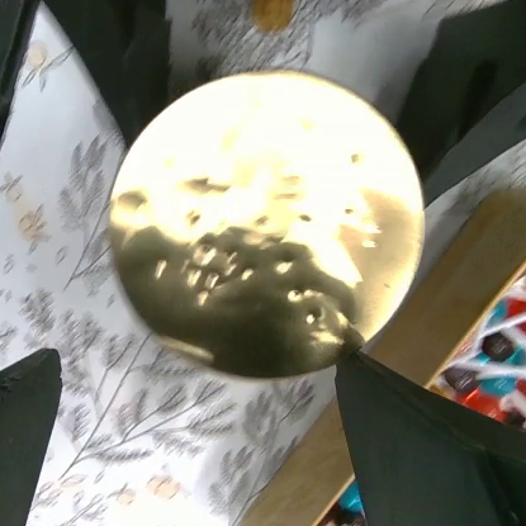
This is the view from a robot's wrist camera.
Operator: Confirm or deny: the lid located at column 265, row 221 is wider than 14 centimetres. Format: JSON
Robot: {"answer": false}
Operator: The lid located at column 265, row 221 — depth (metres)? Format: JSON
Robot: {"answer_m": 0.126}
